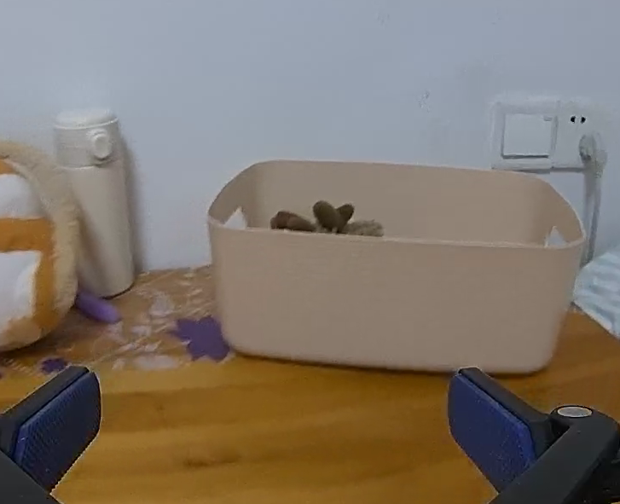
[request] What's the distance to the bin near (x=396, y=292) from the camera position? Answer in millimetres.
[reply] about 454 mm
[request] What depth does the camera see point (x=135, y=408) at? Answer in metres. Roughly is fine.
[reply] about 0.45 m
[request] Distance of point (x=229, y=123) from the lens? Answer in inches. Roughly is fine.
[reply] about 25 in
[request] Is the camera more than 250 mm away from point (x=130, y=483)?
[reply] yes
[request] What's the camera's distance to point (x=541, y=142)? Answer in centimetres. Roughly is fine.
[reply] about 73 cm
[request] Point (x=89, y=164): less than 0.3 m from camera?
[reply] no
